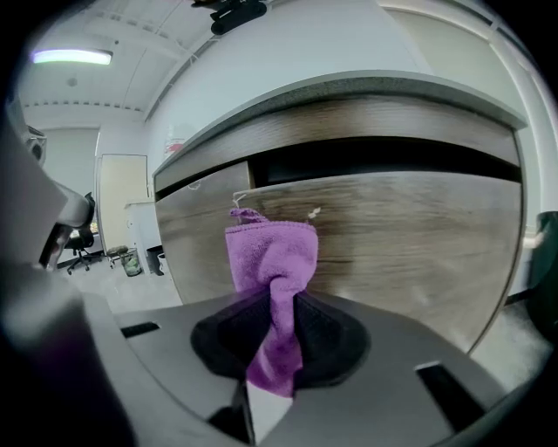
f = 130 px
**Question:** From where this photo was taken, how far away is the purple cloth? (in mm) A rough figure will do. (Use "not visible" if it's out of view.)
**Answer:** Looks like 101 mm.

**Question:** I'm wondering how far point (258, 306) is from point (189, 291). (in mm) A rough figure will do.
**Answer:** approx 360 mm

**Question:** Camera distance of point (184, 271)? (in mm) A rough figure will do.
**Answer:** That's 294 mm.

